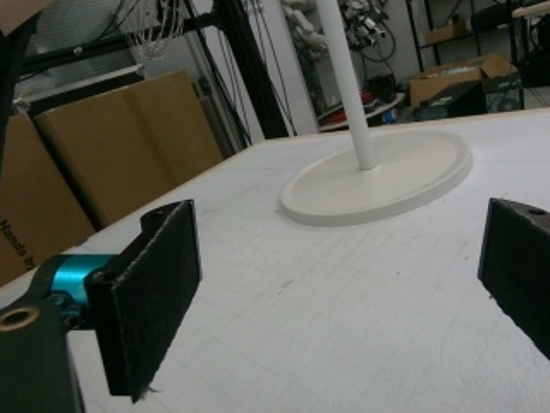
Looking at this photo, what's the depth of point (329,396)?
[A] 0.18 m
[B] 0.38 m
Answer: A
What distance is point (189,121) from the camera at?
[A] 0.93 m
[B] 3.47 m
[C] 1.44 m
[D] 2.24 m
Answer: D
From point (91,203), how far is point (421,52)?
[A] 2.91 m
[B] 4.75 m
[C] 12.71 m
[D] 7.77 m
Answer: A
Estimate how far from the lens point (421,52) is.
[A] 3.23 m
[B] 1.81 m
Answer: A
